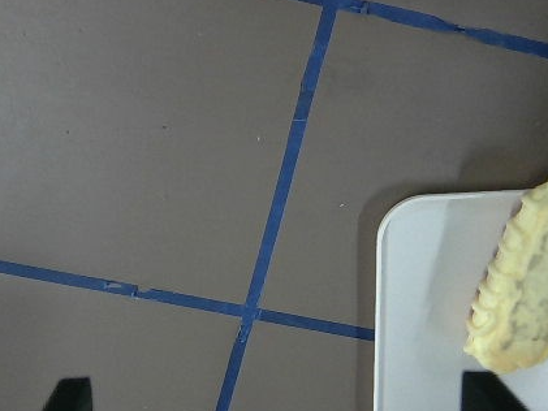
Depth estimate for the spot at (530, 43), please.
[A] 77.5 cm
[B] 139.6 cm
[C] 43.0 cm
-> C
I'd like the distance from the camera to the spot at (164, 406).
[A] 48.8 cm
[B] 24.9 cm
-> A
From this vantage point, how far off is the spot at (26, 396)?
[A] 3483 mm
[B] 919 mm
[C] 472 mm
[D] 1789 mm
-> C
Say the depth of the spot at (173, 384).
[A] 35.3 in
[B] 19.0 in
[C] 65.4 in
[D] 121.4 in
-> B
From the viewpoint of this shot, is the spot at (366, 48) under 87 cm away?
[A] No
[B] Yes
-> B
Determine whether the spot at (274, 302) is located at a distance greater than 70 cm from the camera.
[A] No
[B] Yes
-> A
